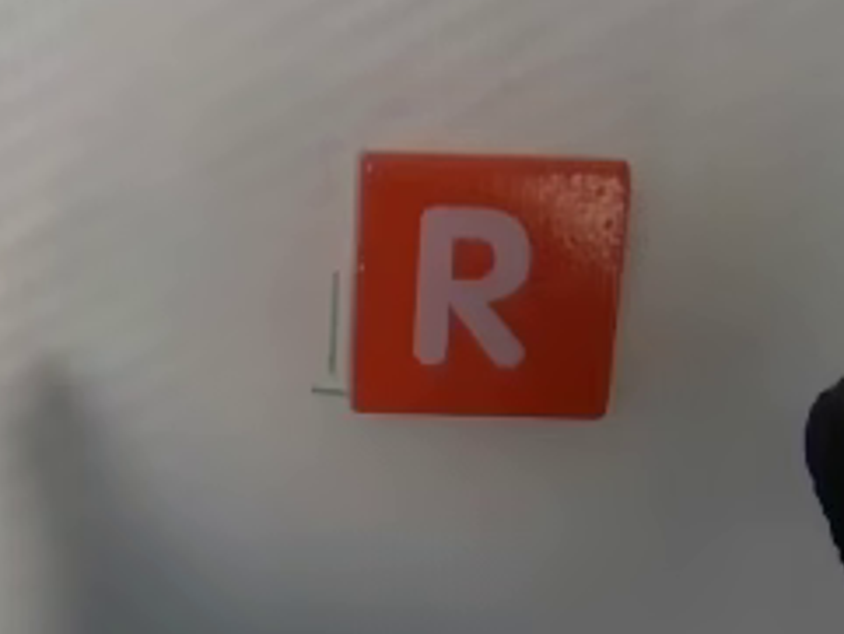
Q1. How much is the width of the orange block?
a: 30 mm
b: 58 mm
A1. a: 30 mm

